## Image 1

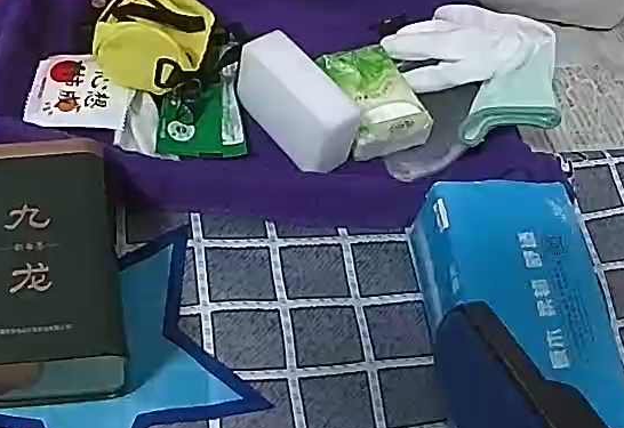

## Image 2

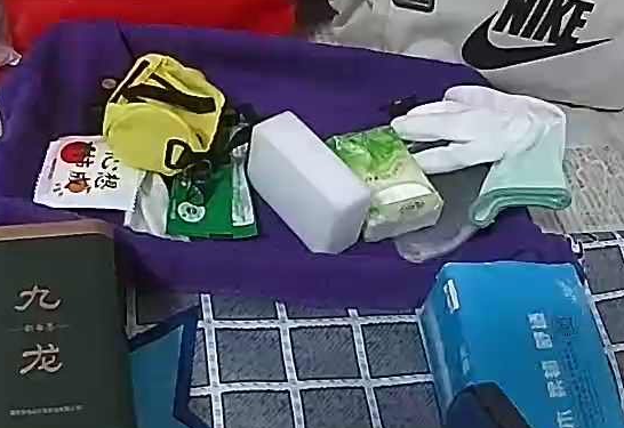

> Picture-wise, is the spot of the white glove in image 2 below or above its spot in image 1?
below
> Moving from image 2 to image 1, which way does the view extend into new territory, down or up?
down
